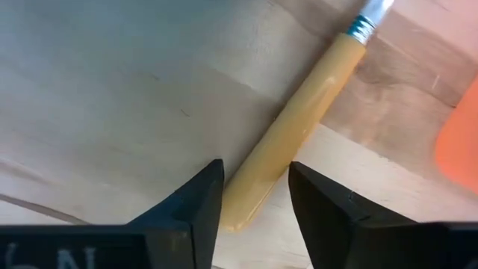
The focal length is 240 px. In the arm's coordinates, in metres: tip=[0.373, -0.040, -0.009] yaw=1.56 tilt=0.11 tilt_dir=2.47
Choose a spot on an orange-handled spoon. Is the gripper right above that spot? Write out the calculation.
Orange-handled spoon: at (295, 127)
Spot straight below the gripper: (261, 173)
Error right in the image ≈ 0.011 m
Error up in the image ≈ 0.023 m
Image right, in the arm's axes = (cos(yaw), sin(yaw)) = (cos(1.56), sin(1.56)) = (0.011, 1.000)
Image up, in the arm's axes = (-sin(yaw), cos(yaw)) = (-1.000, 0.011)
Move = error right × image right + error up × image up = 0.011 × (0.011, 1.000) + 0.023 × (-1.000, 0.011) = (-0.023, 0.011) m
New position = tip + move = (0.373, -0.040) + (-0.023, 0.011) = (0.350, -0.029) m
Distance to move = √((-0.023)² + 0.011²) = 0.025 m
Lined up (within 0.02 m)? 0.025 ≥ 0.02, so no
